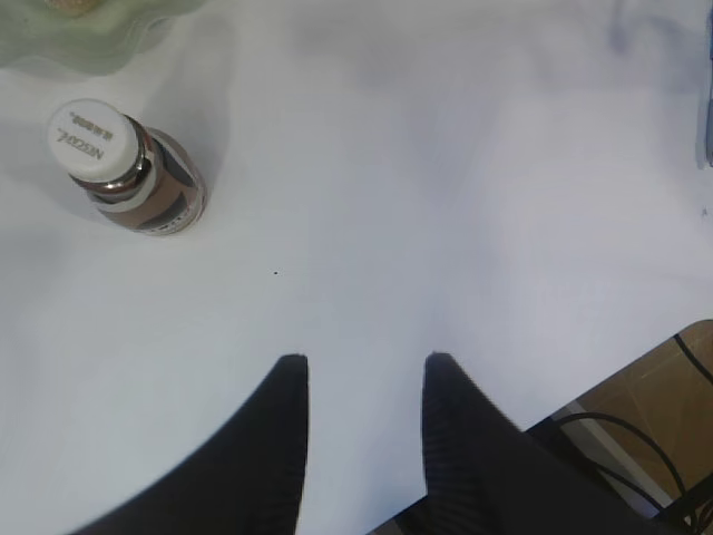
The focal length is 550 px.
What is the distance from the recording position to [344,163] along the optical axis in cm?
40.3

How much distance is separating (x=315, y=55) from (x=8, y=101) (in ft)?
0.691

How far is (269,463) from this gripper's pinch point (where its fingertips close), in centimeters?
4.6

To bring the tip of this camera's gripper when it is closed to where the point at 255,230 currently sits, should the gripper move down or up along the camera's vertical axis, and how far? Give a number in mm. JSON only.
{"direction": "up", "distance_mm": 45}

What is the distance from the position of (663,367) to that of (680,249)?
879 millimetres

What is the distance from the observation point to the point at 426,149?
1.356ft

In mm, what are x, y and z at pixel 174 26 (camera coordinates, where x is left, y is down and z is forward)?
(129, -157, 390)

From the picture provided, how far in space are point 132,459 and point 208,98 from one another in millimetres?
253

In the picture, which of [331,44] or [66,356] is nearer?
[66,356]

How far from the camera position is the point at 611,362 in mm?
430

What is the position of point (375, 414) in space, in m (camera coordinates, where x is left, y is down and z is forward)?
(-0.013, 0.120, 0.398)

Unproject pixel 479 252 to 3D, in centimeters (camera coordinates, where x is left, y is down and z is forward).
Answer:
(-9.3, 0.3, 41.6)

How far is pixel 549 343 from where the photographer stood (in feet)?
1.385

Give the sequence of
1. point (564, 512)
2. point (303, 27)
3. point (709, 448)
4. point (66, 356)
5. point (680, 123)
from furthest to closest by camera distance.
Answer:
1. point (709, 448)
2. point (680, 123)
3. point (303, 27)
4. point (66, 356)
5. point (564, 512)

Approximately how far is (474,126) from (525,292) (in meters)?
0.133

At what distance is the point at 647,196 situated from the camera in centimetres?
44.1

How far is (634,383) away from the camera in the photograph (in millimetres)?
1168

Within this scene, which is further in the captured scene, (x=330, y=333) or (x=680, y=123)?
(x=680, y=123)

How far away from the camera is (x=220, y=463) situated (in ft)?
0.254

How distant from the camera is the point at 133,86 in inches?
15.08

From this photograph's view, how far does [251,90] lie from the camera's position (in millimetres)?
395

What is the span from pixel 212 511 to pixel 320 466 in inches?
13.67

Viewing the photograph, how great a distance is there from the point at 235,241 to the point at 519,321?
22.1 centimetres

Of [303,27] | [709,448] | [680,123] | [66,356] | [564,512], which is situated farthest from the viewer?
[709,448]

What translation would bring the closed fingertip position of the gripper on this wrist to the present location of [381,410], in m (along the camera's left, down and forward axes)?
(-0.015, 0.086, 0.278)

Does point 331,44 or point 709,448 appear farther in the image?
point 709,448

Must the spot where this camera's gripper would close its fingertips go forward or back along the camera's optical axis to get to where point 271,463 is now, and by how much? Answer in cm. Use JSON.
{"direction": "back", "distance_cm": 4.3}
